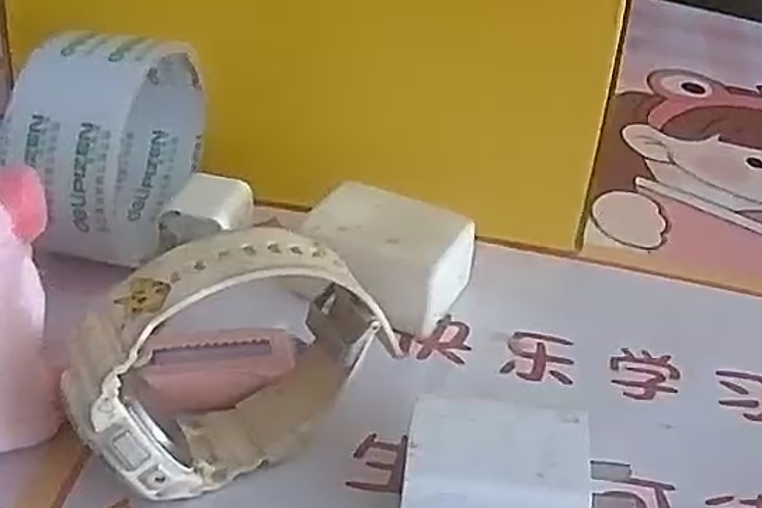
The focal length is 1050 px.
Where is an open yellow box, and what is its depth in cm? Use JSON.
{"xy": [330, 65], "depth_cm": 36.6}
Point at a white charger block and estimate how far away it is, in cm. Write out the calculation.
Location: (498, 479)
Edges: (405, 467), (594, 490)
Apparent size = √((594 − 405)² + (490 − 467)²) = 190 px
Real size ≈ 5.0 cm
Depth = focal length × real size / apparent size = 1050 × 5.0 / 190 = 27.6 cm
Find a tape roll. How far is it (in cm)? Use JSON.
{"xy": [112, 149], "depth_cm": 31.8}
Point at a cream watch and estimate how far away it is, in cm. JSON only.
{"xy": [156, 452], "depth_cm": 26.6}
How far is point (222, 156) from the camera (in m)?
0.400
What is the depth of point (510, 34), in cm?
34.6
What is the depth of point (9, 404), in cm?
27.8
